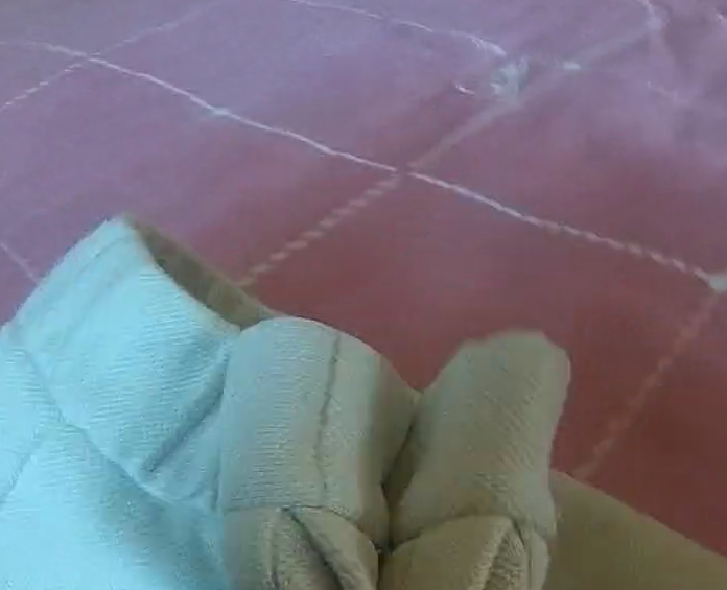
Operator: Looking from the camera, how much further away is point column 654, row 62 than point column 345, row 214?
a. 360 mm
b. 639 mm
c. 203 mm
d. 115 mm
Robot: d
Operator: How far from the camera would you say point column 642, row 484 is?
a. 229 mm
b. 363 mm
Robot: a
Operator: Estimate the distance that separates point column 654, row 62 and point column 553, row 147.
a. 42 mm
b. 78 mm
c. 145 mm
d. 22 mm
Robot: c
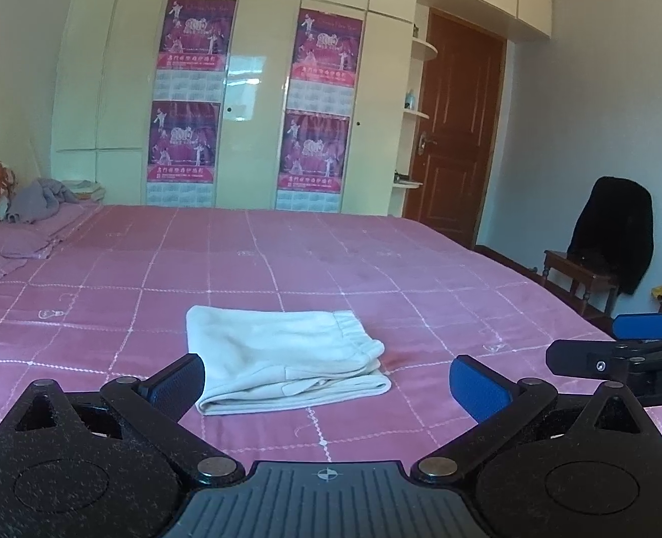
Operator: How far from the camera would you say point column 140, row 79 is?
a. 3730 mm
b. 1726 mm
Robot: b
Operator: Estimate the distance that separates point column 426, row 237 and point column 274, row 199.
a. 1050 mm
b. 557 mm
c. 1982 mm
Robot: a
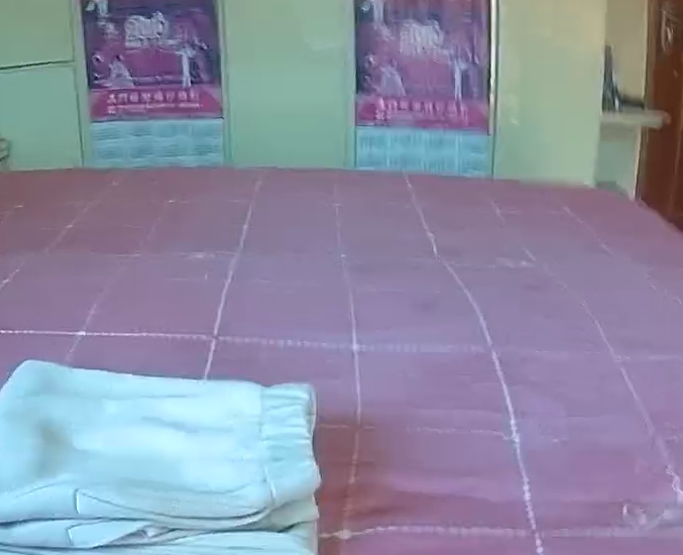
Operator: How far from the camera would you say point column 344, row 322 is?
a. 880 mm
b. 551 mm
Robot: a
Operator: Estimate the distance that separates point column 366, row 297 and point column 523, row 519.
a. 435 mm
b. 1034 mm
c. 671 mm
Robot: a
